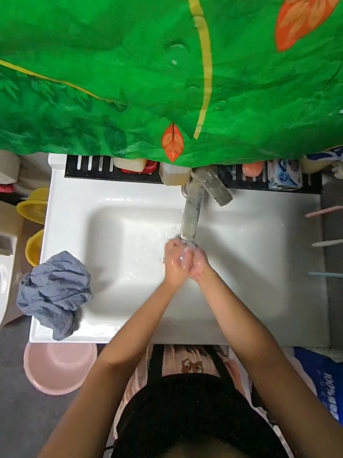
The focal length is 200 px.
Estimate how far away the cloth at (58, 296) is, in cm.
52.4
